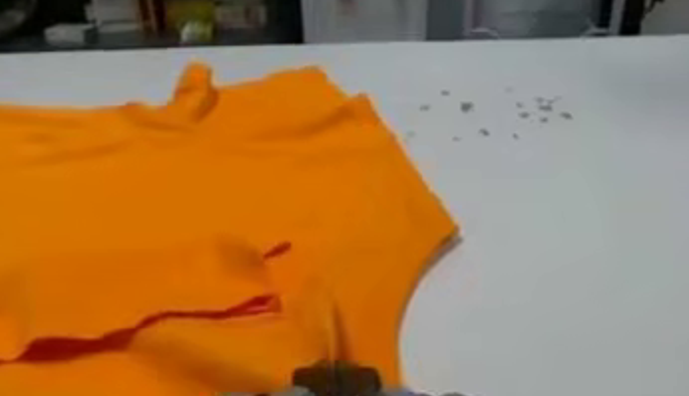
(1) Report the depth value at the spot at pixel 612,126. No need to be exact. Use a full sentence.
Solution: The scene depth at the spot at pixel 612,126 is 444 mm.
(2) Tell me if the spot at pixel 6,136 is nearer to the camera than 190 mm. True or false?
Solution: false
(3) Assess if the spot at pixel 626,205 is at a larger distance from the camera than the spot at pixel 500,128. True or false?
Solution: false
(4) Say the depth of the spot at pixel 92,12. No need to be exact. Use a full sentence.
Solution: The distance between the lens and the spot at pixel 92,12 is 1856 mm.
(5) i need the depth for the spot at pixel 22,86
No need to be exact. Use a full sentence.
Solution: Looking through the camera, the spot at pixel 22,86 is about 573 mm away.
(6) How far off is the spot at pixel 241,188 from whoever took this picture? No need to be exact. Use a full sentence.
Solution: Relative to the camera, the spot at pixel 241,188 sits at a depth of 390 mm.
